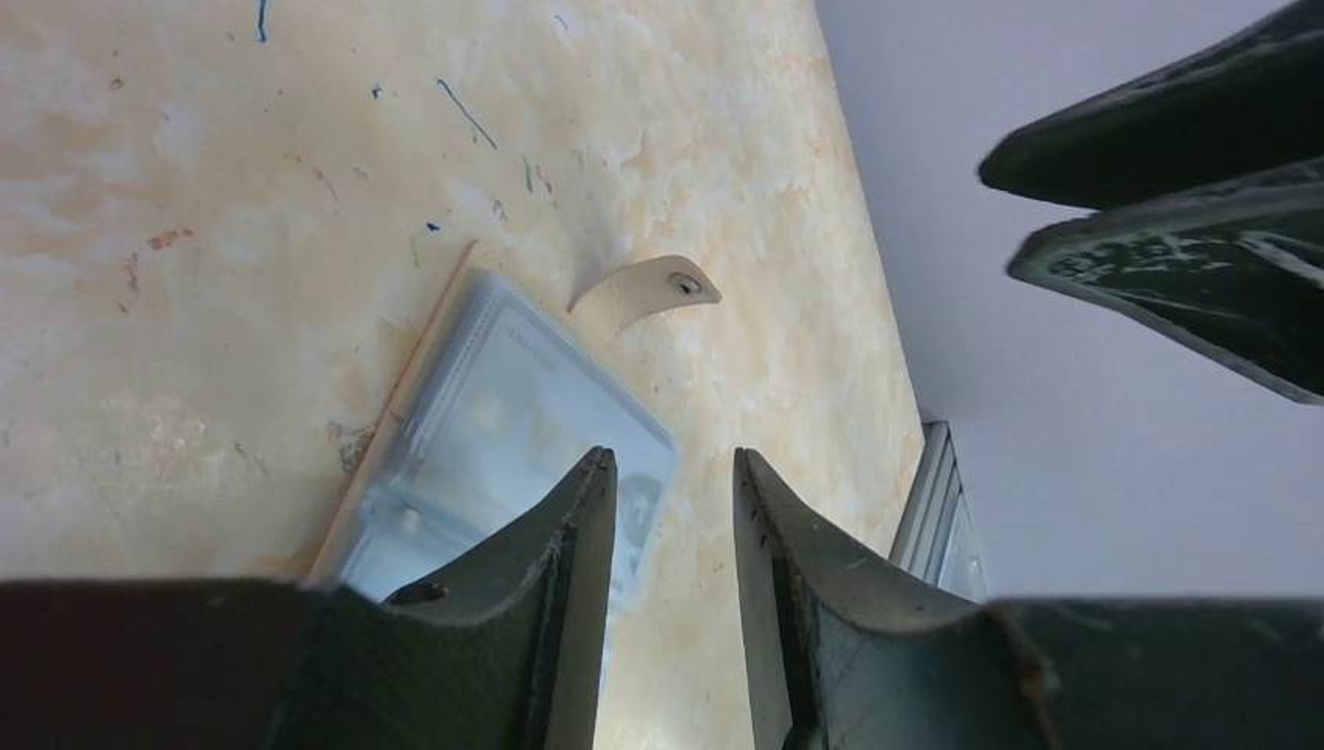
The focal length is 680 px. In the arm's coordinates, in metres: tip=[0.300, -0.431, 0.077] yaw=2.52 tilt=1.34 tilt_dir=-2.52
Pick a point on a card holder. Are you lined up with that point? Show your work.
Card holder: pixel (501, 407)
Spot straight below the gripper: (517, 482)
Error right in the picture ≈ -0.008 m
Error up in the picture ≈ 0.019 m
Picture right, in the arm's axes = (cos(yaw), sin(yaw)) = (cos(2.52), sin(2.52)) = (-0.813, 0.582)
Picture up, in the arm's axes = (-sin(yaw), cos(yaw)) = (-0.582, -0.813)
Move = error right × picture right + error up × picture up = -0.008 × (-0.813, 0.582) + 0.019 × (-0.582, -0.813) = (-0.005, -0.020) m
Target = tip + move = (0.300, -0.431) + (-0.005, -0.020) = (0.295, -0.451) m
Length of the move = √((-0.005)² + (-0.020)²) = 0.021 m
Lined up (within 0.02 m)? 0.021 ≥ 0.02, so no
